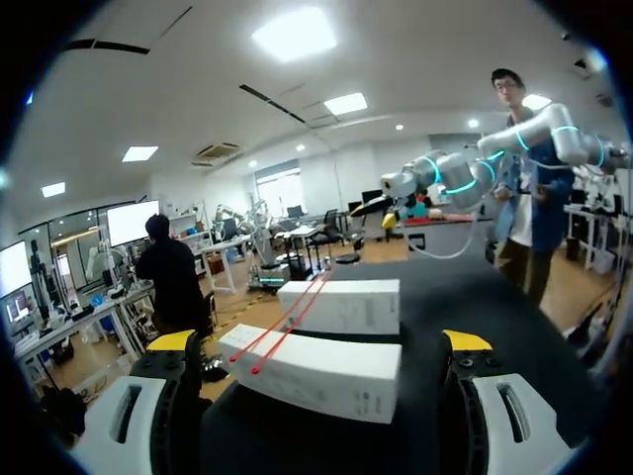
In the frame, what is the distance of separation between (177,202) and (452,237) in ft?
17.03

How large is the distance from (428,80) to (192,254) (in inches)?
139.08

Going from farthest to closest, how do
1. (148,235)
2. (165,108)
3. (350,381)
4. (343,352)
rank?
(165,108), (148,235), (343,352), (350,381)

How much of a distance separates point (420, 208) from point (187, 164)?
180.25 inches

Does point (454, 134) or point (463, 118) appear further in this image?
point (454, 134)

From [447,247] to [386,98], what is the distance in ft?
8.58

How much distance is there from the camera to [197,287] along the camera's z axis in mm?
1299

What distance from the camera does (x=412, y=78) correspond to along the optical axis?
2.01 metres

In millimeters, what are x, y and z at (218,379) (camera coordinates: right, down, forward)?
(-766, 1002, 1180)

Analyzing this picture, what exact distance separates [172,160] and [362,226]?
3.87 m

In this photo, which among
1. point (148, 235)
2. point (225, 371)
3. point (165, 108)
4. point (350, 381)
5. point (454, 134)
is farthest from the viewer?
point (454, 134)

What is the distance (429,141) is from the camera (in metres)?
4.29

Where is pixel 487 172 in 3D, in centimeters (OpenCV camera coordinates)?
(56.4, -24.5, 51.6)

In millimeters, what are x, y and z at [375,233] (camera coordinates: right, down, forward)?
(1334, -286, 5059)

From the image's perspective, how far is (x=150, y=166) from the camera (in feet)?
9.68

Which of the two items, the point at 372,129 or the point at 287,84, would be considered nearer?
the point at 287,84

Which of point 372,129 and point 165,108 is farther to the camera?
point 372,129

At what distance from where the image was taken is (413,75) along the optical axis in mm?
1929

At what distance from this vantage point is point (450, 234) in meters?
1.62

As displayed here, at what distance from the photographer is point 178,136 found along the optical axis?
2.39 meters

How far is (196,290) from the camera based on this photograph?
1279 millimetres

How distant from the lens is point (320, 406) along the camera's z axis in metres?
0.24

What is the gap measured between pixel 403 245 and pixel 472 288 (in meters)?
3.80
